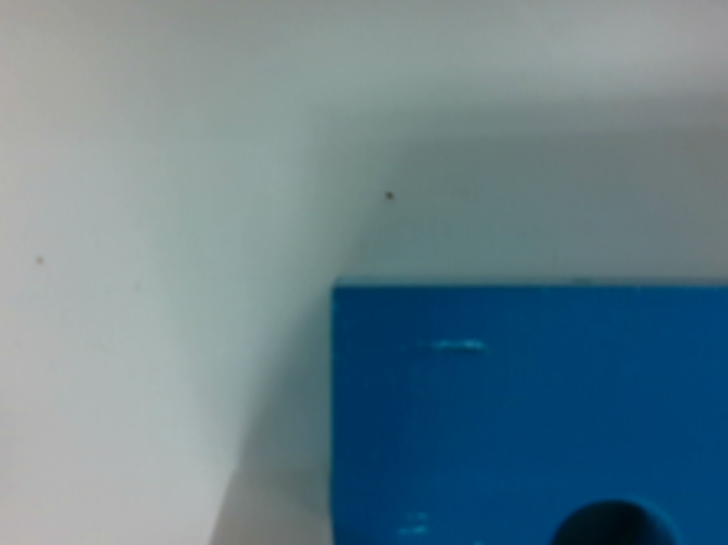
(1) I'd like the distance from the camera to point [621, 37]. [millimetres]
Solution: Looks like 153 millimetres.
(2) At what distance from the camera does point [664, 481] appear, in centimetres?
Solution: Depth: 13 centimetres.
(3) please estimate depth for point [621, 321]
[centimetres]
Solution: Close to 12 centimetres.
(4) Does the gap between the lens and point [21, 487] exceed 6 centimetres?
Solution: yes
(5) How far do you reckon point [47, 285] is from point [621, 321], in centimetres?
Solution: Straight line: 8 centimetres.
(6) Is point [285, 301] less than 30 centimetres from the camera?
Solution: yes
